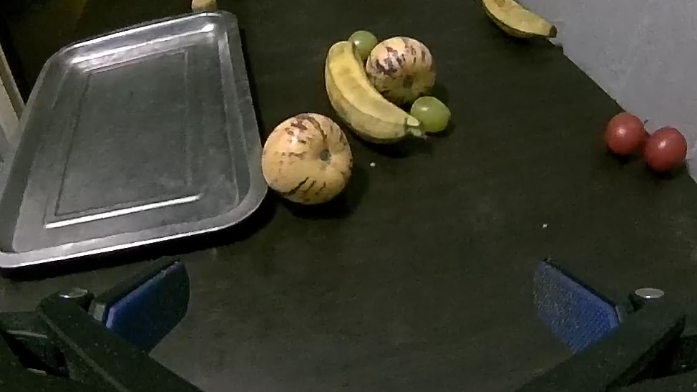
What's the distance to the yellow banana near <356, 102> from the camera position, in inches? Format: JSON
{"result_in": 14.3}
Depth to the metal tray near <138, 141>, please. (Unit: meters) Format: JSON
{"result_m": 0.392}
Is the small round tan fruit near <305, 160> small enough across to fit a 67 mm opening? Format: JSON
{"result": true}
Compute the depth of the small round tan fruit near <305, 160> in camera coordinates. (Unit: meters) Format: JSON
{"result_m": 0.303}
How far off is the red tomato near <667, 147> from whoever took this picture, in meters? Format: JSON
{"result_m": 0.321}
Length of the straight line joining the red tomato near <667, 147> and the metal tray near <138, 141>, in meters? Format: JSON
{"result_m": 0.387}
